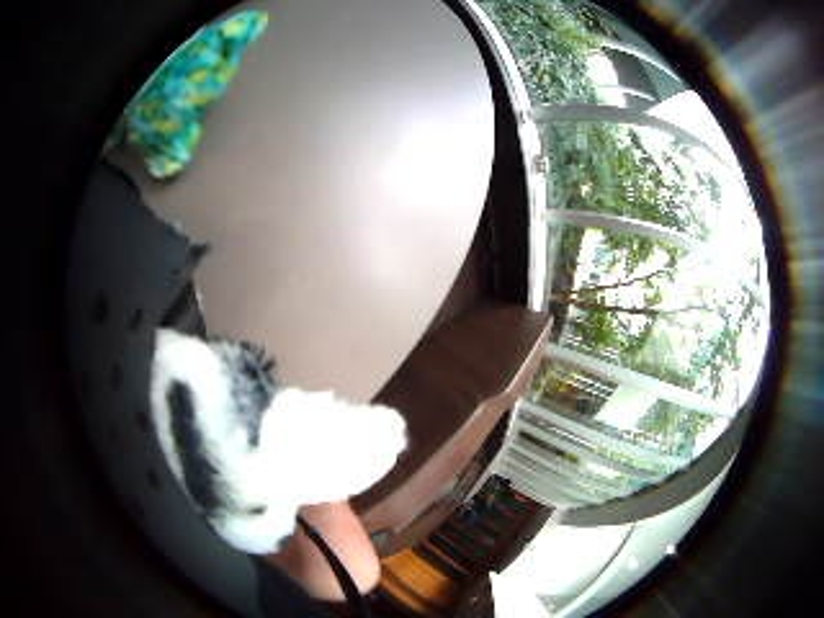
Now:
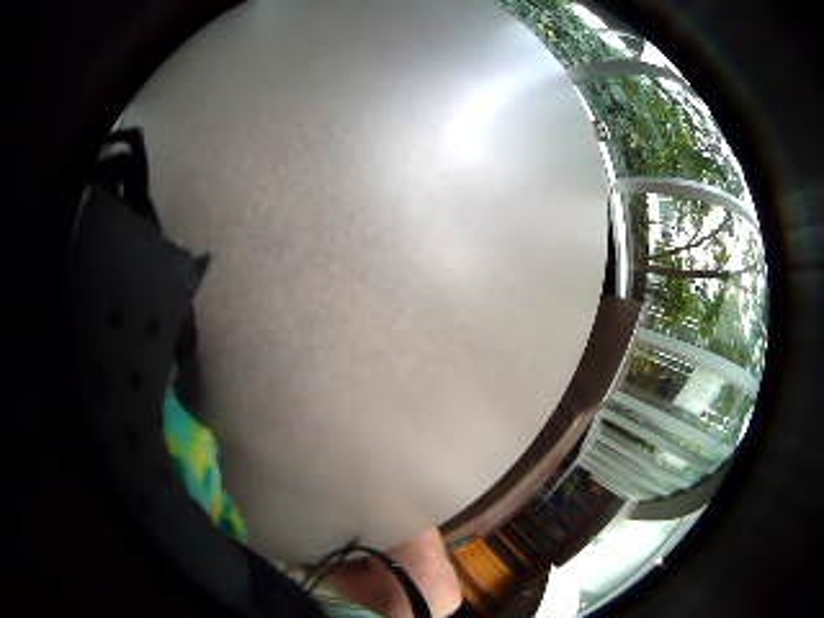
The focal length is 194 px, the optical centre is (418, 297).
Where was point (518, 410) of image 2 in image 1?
[378, 286]
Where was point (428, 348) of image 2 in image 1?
[300, 162]
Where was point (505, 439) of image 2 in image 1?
[368, 326]
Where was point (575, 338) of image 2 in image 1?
[441, 248]
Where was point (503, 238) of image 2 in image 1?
[366, 130]
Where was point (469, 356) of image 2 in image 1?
[327, 184]
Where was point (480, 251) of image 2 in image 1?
[348, 128]
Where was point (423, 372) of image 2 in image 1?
[292, 176]
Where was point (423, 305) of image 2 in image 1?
[306, 138]
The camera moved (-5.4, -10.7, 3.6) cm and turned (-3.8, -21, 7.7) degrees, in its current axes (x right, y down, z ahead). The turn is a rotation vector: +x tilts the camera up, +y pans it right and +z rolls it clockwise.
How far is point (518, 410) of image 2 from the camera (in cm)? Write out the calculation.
In image 1: (378, 286)
Lens distortion: too large to triangulate
Depth by eye ≈ 12.6 cm
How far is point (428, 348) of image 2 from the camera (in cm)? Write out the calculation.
In image 1: (300, 162)
Lens distortion: too large to triangulate
Depth by eye ≈ 7.8 cm
